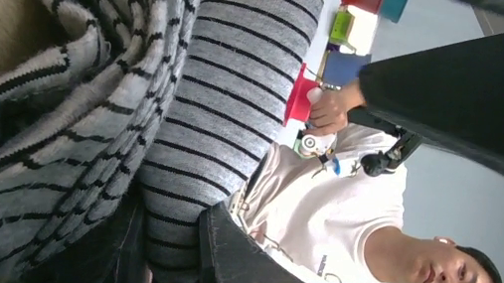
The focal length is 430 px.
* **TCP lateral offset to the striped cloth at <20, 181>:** 2 cm left
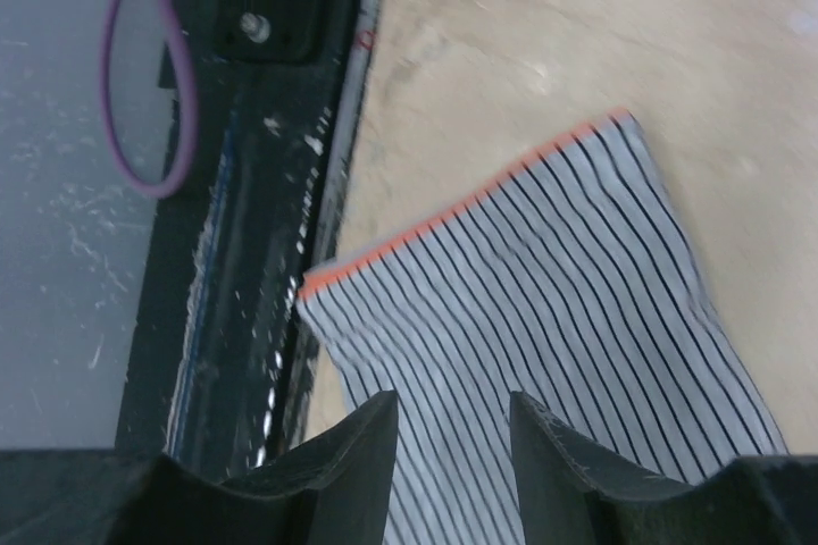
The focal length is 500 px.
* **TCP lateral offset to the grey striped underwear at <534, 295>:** 3 cm right
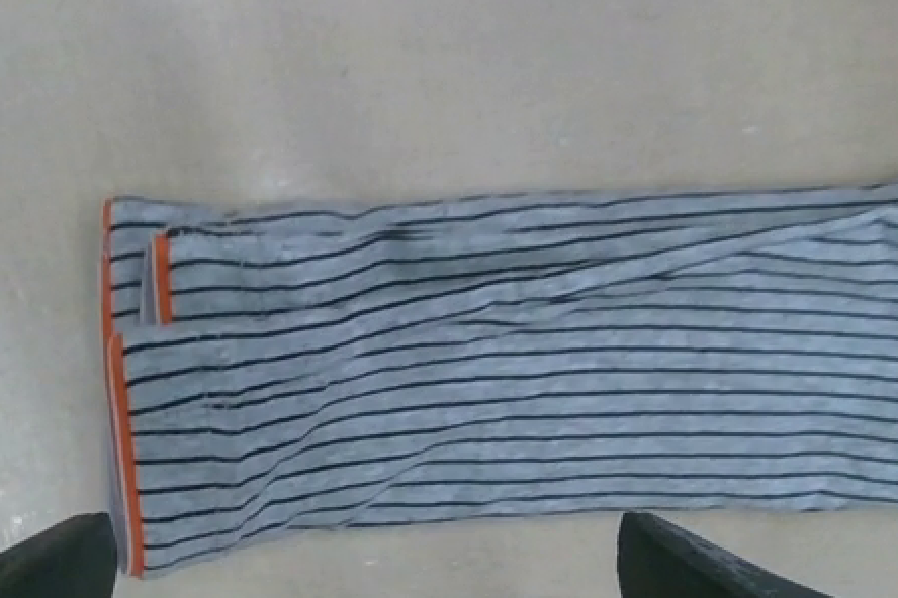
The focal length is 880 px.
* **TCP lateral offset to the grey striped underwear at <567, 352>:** 5 cm right
